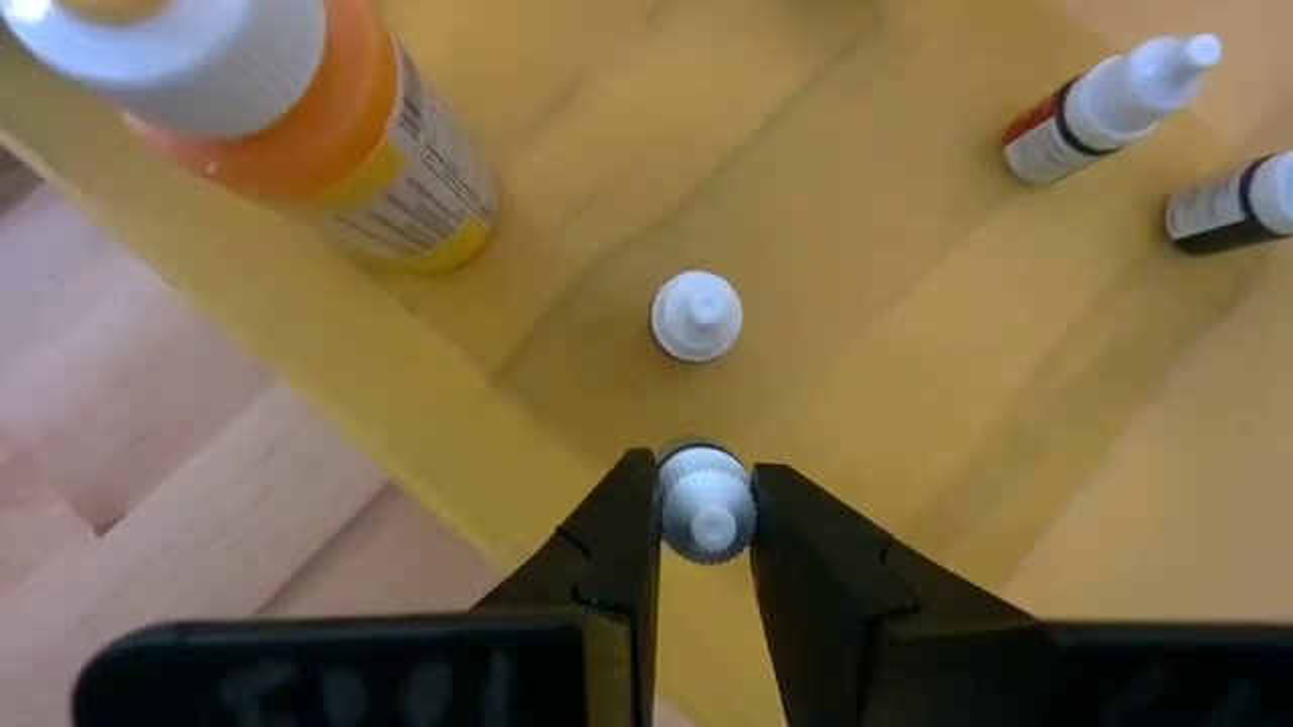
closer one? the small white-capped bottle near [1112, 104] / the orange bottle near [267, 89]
the orange bottle
